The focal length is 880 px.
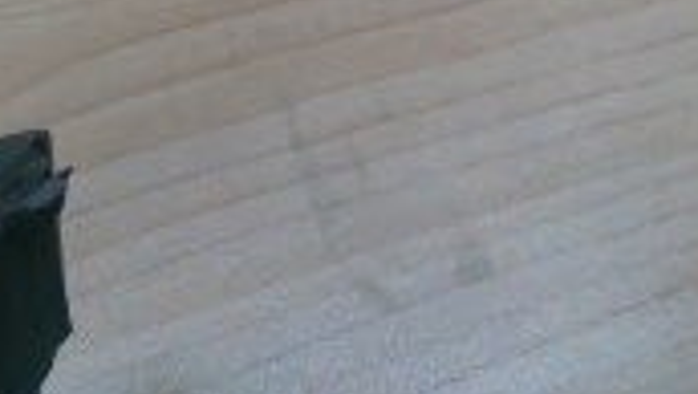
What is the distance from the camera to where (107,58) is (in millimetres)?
155

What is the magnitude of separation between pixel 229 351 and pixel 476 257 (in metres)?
0.041

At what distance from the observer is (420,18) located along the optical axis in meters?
0.163

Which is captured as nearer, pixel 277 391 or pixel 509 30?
pixel 277 391

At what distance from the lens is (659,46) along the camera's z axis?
0.164m

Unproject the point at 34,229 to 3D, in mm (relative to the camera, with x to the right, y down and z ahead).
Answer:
(-31, 3, 85)

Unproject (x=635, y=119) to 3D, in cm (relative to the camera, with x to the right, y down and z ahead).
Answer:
(5.0, -1.4, 15.6)

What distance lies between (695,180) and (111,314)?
9.8cm

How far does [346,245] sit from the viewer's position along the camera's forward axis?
141 mm

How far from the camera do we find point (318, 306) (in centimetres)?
13.6

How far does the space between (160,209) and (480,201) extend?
0.172 ft

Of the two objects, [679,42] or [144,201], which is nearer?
[144,201]

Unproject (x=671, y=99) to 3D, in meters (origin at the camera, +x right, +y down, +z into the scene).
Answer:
(0.057, -0.018, 0.158)

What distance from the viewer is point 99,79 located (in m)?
0.153

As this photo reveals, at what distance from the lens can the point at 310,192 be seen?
145 millimetres

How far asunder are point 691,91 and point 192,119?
8.9cm

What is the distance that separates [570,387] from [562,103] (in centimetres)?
5.0

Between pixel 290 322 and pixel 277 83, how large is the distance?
1.73 inches

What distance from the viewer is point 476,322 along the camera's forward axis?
0.137 m

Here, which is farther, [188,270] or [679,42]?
[679,42]

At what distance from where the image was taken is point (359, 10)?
0.536ft
